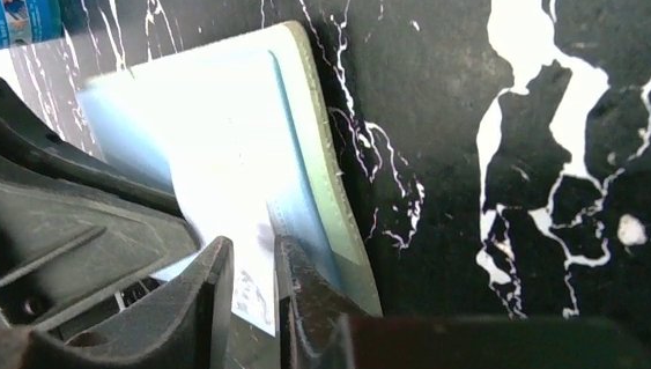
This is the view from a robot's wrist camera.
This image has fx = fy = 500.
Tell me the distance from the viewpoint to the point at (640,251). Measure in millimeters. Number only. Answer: 81
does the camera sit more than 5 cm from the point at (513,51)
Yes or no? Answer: yes
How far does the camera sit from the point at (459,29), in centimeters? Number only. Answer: 9.2
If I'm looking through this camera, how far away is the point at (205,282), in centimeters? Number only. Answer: 10.5
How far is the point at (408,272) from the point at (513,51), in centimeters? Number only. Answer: 5.9
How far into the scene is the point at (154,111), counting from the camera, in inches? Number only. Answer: 7.2
